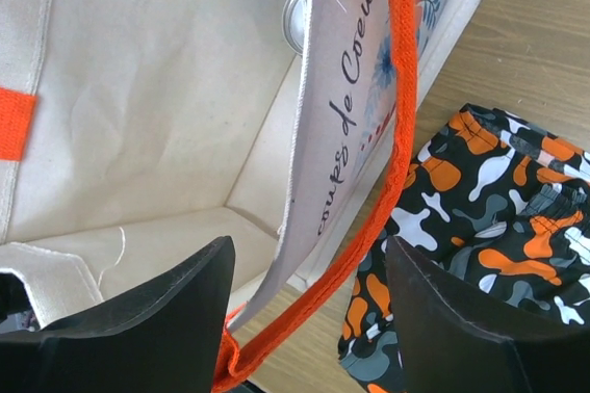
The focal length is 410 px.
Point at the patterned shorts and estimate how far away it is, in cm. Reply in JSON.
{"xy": [521, 214], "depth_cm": 30.0}
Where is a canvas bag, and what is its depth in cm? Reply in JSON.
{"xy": [153, 150], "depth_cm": 31.2}
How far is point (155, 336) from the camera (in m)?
0.080
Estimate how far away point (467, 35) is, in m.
0.343
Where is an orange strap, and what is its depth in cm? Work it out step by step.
Pixel: (10, 108)
Edges: (11, 90), (11, 160)
Size in pixels = 160 - 90 = 70 px
True size ≈ 3.8 cm
Distance from the camera = focal length * true size / size in pixels = 410 * 3.8 / 70 = 22.3 cm
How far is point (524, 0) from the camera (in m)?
0.325
